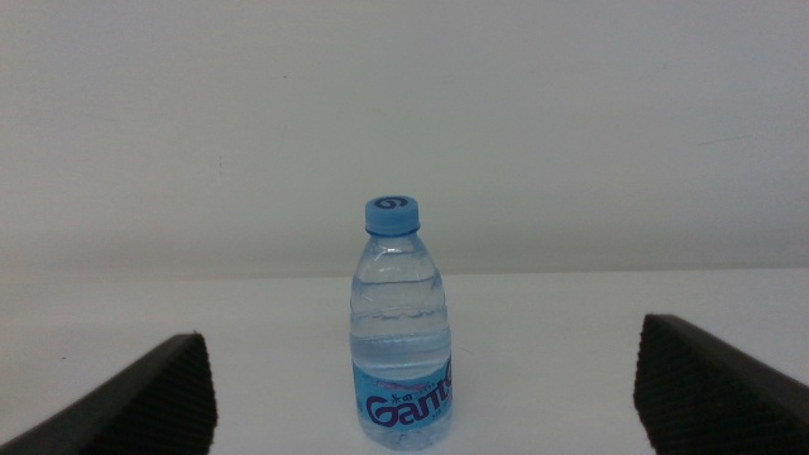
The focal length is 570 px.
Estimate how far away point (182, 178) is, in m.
0.634
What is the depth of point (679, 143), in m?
0.604
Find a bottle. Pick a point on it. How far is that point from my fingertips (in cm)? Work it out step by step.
Where the fingertips would meet: pixel (436, 378), depth ≈ 11.9 cm
Bottle: pixel (400, 322), depth ≈ 33.4 cm
Ahead = object depth - fingertip depth = 33.4 - 11.9 = 21.5 cm
Right of the fingertips ≈ -0.9 cm
Down from the fingertips ≈ 2.5 cm
Total distance = √(ahead² + right² + down²) = √(21.5² + (-0.9)² + 2.5²) = 21.7 cm
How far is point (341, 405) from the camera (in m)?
0.420
